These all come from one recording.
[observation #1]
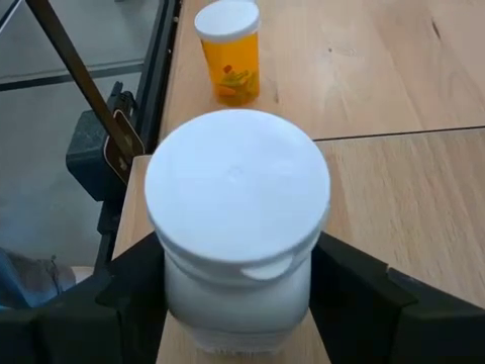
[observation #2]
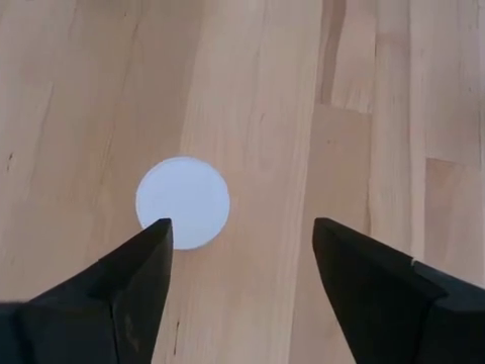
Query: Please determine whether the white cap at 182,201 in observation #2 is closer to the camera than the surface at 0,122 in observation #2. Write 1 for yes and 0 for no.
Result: 1
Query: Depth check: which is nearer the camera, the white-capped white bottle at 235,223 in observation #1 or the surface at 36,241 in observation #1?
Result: The white-capped white bottle at 235,223 in observation #1.
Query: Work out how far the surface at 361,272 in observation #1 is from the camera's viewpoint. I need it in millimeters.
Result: 72 millimetres.
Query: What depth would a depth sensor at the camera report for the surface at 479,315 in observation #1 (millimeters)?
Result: 44 millimetres.
